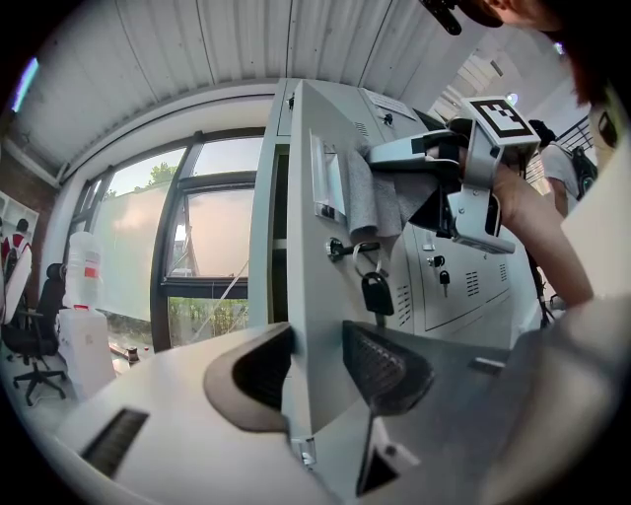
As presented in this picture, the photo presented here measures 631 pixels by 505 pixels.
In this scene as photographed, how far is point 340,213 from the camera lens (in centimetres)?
12.7

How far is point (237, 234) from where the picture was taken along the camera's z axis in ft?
3.305

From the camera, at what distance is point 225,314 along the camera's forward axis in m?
0.880

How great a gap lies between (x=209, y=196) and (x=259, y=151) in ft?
2.031

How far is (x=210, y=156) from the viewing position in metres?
1.110

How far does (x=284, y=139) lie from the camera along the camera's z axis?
0.939 feet

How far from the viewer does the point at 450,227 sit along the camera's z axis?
0.446 feet

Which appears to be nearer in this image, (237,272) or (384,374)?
(384,374)

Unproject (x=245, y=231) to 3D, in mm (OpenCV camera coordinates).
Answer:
(-512, -156, 1019)

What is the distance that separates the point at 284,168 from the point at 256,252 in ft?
0.693

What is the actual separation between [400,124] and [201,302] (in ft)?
4.640

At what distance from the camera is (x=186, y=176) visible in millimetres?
976

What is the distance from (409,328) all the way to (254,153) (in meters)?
1.596

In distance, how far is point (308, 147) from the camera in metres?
0.117

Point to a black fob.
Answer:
(377,292)

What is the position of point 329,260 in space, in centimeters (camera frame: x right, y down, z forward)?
(1.0, 0.6, 10.9)

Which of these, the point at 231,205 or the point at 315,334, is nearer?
the point at 315,334

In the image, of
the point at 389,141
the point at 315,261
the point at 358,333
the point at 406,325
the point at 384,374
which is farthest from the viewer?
the point at 389,141
